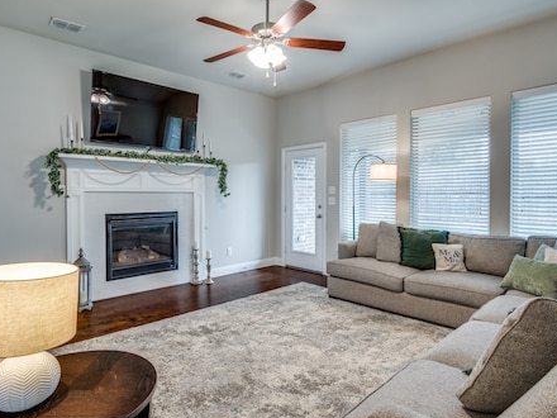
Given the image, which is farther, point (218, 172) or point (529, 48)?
point (218, 172)

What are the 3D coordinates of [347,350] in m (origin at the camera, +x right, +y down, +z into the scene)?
(0.54, 1.15, 2.96)

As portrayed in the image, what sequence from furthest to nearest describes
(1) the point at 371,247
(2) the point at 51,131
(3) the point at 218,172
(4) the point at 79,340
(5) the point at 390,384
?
1. (3) the point at 218,172
2. (1) the point at 371,247
3. (2) the point at 51,131
4. (4) the point at 79,340
5. (5) the point at 390,384

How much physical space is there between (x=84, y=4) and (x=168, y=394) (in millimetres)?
3370

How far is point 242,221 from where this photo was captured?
594 cm

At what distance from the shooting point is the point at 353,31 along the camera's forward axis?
3.82 metres

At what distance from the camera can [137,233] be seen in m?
4.65

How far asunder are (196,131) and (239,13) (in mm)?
2181

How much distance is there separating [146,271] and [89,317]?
1120mm

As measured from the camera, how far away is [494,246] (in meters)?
3.79

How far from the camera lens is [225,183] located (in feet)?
18.3

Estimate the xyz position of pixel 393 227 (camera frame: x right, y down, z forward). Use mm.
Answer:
(1365, 221, 4441)

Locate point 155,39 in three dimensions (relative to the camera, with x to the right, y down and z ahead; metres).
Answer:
(-1.41, -1.91, 3.88)

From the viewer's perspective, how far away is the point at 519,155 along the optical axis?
159 inches

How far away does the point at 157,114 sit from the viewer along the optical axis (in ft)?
15.1

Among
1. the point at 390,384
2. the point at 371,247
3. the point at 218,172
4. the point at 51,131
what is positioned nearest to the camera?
the point at 390,384

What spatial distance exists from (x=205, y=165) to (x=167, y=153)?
1.91 feet

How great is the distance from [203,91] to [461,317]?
441 cm

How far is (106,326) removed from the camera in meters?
3.35

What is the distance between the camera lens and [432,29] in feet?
12.7

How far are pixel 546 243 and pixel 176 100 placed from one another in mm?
4478

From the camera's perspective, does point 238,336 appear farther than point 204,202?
No

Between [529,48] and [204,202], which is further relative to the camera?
[204,202]
